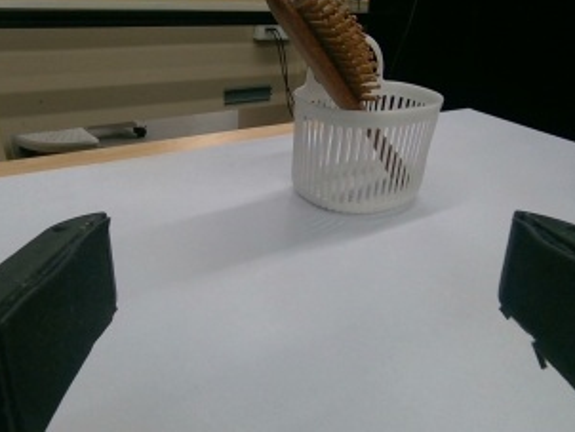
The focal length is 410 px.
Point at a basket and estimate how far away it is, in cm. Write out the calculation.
Location: (360, 147)
Edges: (295, 109), (428, 144)
Size in pixels = √((428 − 295)² + (144 − 109)²) = 138 px
Real size ≈ 11.6 cm
Distance = focal length × real size ÷ size in pixels = 410 × 11.6 ÷ 138 = 34.5 cm
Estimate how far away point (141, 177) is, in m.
0.41
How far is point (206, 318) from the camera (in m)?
0.25
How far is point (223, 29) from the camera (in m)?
1.49
